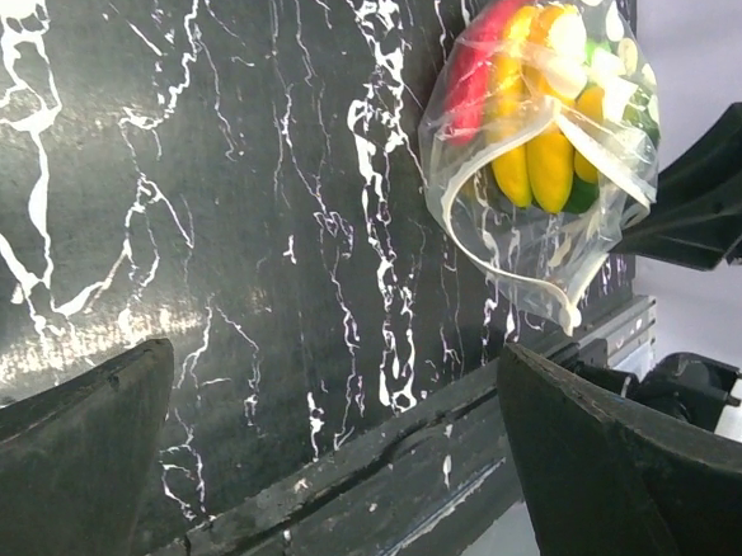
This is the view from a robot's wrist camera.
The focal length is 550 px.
Query: The red chili @ column 475, row 46 sits on which side of the fingers, left or right? Tell me briefly.
Result: The red chili @ column 475, row 46? right.
